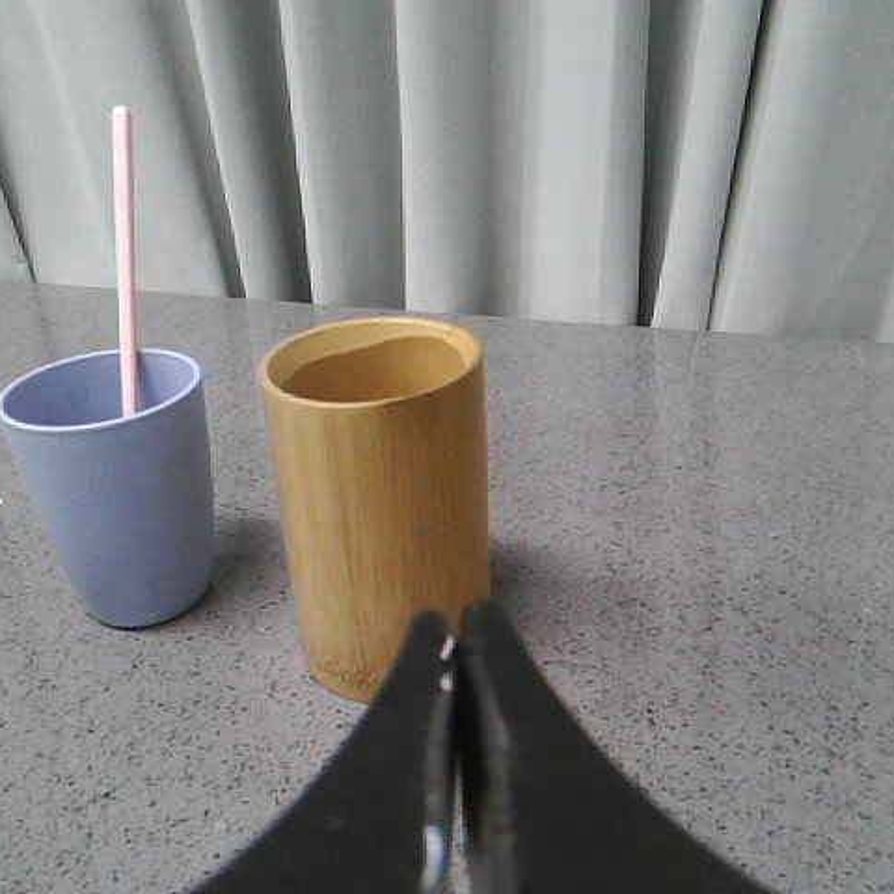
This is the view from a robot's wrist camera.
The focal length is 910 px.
[request] The length of the cup seen at x=120, y=492 is what, in millimeters? Format: JSON
[reply] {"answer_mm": 118}
[request] the depth at the cup seen at x=120, y=492, in millimeters? Format: JSON
[reply] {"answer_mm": 355}
